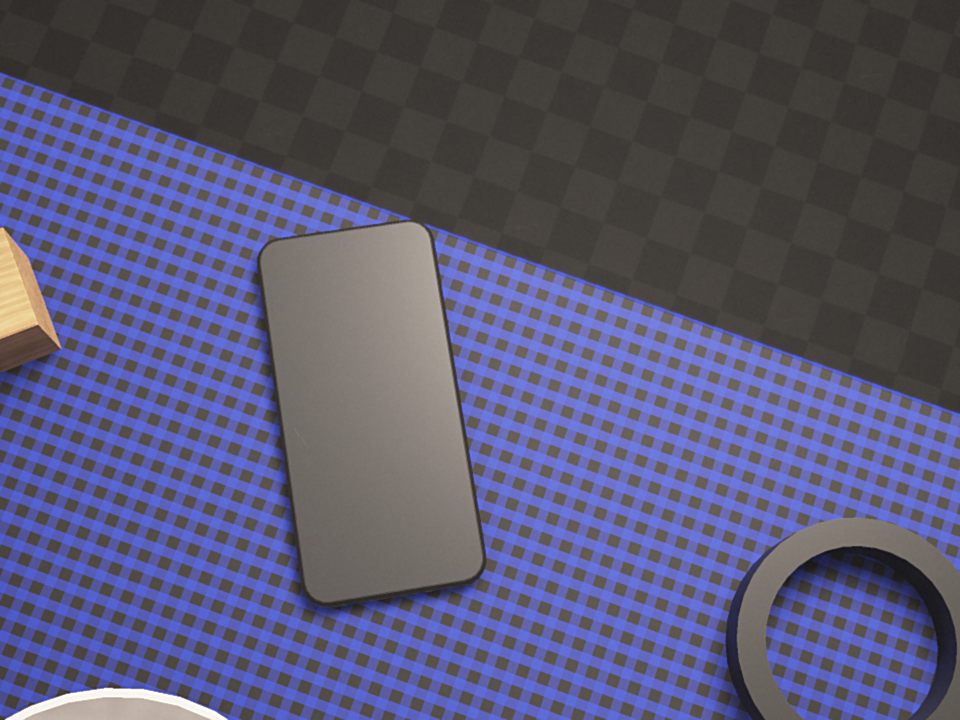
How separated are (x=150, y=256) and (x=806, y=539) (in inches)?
11.68

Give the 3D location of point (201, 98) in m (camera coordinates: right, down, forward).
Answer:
(-0.294, -0.276, 1.657)

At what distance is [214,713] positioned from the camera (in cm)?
58.4

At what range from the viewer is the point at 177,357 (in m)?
0.658

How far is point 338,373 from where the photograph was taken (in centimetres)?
65.1

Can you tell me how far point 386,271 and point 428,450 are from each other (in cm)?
7.8

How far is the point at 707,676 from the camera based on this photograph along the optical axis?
2.089ft

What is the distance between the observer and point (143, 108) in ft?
5.419

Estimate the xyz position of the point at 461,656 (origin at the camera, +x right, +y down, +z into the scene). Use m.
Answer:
(-0.007, 0.120, 0.635)

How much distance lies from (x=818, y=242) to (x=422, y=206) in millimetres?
416

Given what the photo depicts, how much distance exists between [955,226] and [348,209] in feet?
3.708

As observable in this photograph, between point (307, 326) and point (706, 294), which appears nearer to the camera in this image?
point (307, 326)

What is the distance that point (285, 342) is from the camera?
65.3cm

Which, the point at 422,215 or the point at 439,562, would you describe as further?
the point at 422,215

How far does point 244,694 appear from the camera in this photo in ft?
2.061

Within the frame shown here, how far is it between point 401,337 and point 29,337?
150mm

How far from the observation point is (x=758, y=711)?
61.3 cm

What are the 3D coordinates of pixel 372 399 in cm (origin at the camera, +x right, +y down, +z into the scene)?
(-4.4, 1.6, 64.9)

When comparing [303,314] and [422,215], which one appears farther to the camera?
[422,215]

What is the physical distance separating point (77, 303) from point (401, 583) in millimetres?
181

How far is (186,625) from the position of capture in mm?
633
